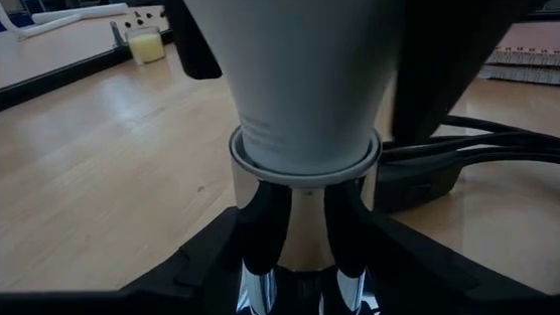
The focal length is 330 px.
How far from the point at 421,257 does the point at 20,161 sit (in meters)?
0.306

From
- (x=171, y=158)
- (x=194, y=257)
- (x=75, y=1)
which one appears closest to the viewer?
(x=194, y=257)

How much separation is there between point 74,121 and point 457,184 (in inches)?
13.17

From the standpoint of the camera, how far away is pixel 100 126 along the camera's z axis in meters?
0.300

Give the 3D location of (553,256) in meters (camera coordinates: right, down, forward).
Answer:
(0.118, 0.043, 0.141)

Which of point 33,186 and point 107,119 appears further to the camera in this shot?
point 107,119

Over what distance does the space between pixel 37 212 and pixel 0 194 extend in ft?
0.160

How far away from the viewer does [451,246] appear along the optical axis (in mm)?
150

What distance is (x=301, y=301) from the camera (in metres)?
0.095

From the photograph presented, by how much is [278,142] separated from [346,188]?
2.1 centimetres

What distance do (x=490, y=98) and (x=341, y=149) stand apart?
0.260 meters

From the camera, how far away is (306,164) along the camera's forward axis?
74 millimetres

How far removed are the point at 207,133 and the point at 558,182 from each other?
9.09 inches

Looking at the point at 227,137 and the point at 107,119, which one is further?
the point at 107,119

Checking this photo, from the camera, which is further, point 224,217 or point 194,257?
point 224,217

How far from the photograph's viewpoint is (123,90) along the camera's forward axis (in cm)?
38.2

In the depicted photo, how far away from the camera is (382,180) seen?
159mm

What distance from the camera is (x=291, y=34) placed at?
52 mm

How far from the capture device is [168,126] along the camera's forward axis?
28.5 cm

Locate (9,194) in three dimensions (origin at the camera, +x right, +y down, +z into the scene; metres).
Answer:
(-0.187, 0.026, 0.218)

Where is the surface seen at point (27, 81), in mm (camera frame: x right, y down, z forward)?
(-314, -95, 397)

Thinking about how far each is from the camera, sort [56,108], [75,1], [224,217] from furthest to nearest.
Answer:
[75,1] > [56,108] > [224,217]

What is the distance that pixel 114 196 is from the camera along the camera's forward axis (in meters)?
0.205
